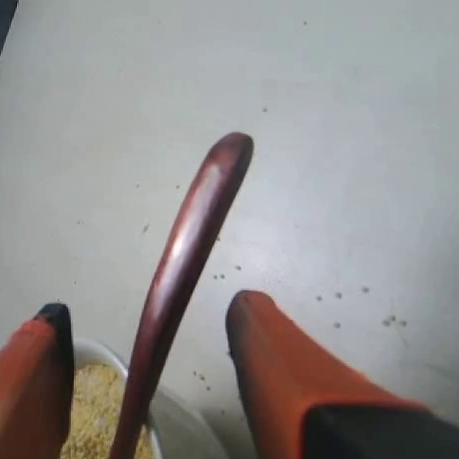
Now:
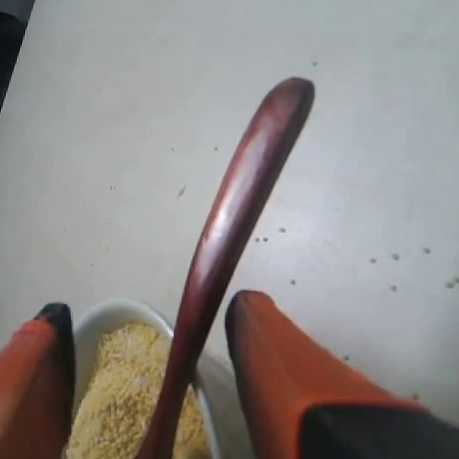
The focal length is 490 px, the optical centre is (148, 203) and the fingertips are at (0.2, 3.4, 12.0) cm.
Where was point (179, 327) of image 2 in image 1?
[134, 365]
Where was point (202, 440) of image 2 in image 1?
out of view
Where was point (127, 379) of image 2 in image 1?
[87, 421]
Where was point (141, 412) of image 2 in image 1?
[100, 454]
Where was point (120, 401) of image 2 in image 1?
[80, 443]
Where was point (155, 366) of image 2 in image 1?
[113, 407]
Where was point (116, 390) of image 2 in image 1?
[76, 432]
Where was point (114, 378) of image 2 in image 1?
[75, 419]
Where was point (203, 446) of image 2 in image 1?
out of view
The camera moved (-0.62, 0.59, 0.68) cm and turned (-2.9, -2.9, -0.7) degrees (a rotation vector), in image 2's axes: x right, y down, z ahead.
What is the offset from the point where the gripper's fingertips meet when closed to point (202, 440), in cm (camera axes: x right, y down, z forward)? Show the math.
Same point in image 1: out of view, so can't triangulate
Depth by eye ≈ 13.6 cm
Right of the camera = (x − centre x) × depth ÷ focal length = (202 − 148) × 13.6 ÷ 490 = 1.5 cm
Down from the camera = (y − centre y) × depth ÷ focal length = (440 − 203) × 13.6 ÷ 490 = 6.6 cm
Offset = (right, down, depth) − fingertips = (1.5, 6.6, 13.6) − (0.2, 3.4, 12.0) = (1.3, 3.2, 1.6) cm
If I closed now, would that point be between the fingertips? no
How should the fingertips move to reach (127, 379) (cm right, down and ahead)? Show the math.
Same point in image 1: (87, 421)
Lens distortion: small
With the camera's turn undone = (87, 421) rotated by (2.9, 2.9, 0.7) degrees = (111, 390)
Shift in x = 111 − 127 = -16 px
Pixels from centre = 111 − 148 = -37 px
Depth = (focal length × move right − pixels from centre × move ahead) ÷ shift = (490 × (-0.62) − (-37) × 0.68) ÷ (-16) = (-303.8 − (-25.16)) ÷ (-16) = -278.64 ÷ (-16) = 17.4 cm
Right of the camera = (x − centre x) × depth ÷ focal length = (127 − 148) × 17.4 ÷ 490 = -0.7 cm
Down from the camera = (y − centre y) × depth ÷ focal length = (379 − 203) × 17.4 ÷ 490 = 6.2 cm
Offset = (right, down, depth) − fingertips = (-0.7, 6.2, 17.4) − (0.2, 3.4, 12.0) = (-0.9, 2.8, 5.4) cm
If I closed now, would that point be between the fingertips? no
